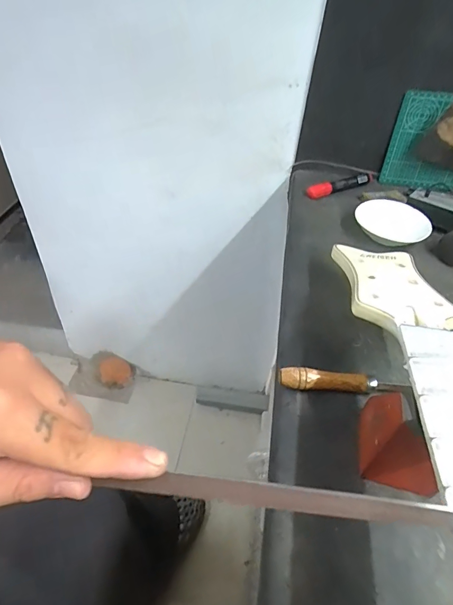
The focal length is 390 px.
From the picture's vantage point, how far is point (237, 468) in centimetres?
109.0

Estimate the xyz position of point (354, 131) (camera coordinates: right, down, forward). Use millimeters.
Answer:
(218, -290, 659)

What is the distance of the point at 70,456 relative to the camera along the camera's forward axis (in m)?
0.19

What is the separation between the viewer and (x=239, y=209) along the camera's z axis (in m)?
0.81

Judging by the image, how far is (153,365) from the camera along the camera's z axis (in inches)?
47.95

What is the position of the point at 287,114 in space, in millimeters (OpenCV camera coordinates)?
(104, -318, 658)

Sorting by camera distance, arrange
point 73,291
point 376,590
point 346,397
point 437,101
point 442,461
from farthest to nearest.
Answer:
point 73,291 → point 437,101 → point 346,397 → point 376,590 → point 442,461

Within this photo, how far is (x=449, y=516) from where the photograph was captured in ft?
0.64

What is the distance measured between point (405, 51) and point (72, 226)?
0.78 metres

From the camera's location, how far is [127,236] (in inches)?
37.55

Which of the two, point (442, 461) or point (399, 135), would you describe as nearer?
point (442, 461)

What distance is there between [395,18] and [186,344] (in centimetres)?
87.1

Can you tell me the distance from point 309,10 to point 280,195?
11.66 inches

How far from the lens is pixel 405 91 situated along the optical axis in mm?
598

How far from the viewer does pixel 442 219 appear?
0.58 metres

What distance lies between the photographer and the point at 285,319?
1.507 feet

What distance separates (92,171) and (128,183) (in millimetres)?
89

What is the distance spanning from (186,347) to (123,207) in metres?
0.45

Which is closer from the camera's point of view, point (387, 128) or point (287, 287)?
point (287, 287)

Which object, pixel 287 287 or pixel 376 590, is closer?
pixel 376 590

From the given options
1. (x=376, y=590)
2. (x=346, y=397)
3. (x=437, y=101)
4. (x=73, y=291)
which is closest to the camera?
(x=376, y=590)

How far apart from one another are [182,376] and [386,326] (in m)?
0.96

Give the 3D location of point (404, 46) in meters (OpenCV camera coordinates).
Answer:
(0.259, -0.371, 0.564)
